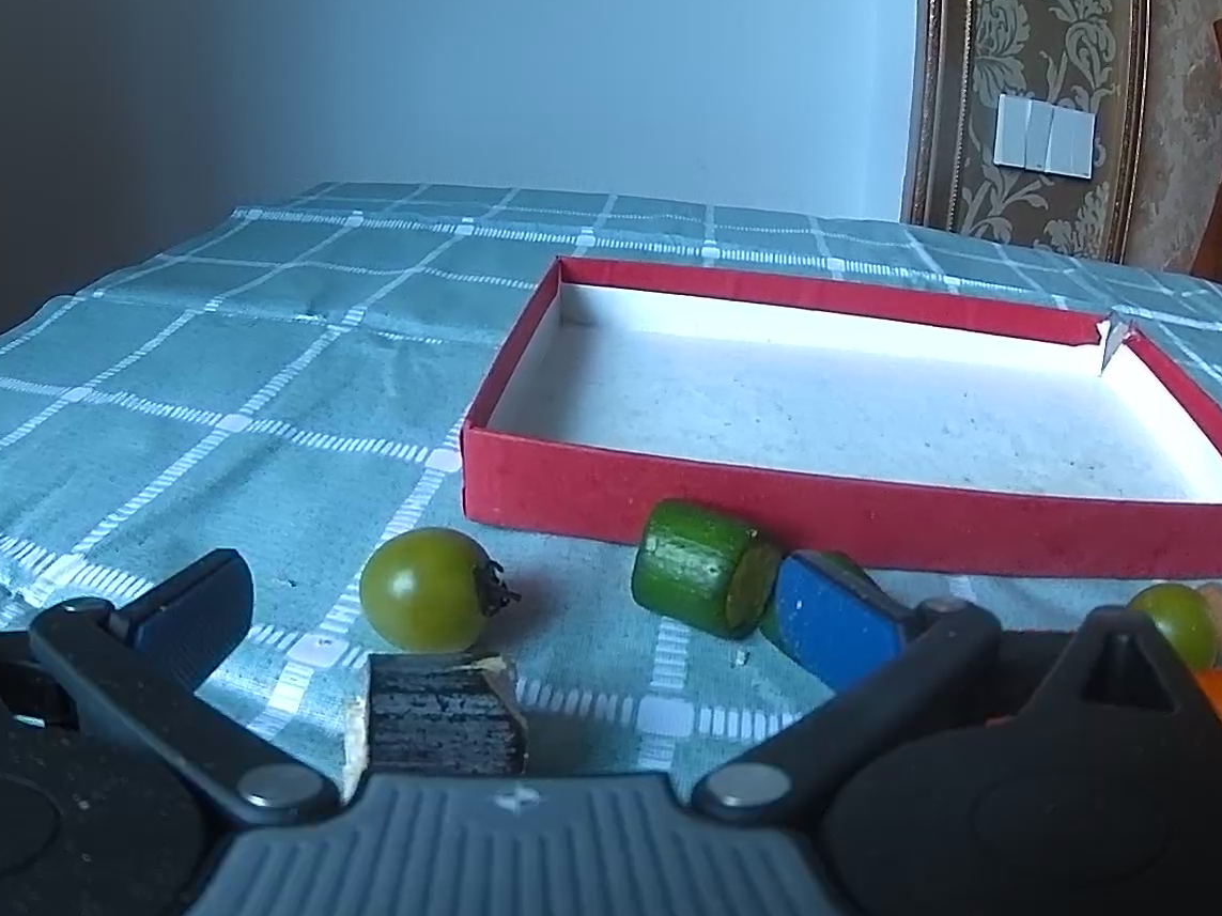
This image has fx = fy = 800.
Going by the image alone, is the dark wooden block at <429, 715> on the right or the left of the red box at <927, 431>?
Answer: left
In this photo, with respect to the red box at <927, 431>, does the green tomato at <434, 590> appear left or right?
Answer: left
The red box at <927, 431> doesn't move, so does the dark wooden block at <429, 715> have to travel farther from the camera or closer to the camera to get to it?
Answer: farther
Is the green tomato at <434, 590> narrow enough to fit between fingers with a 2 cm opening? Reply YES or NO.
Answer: NO
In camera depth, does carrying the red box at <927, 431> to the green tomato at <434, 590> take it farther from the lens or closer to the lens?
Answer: closer
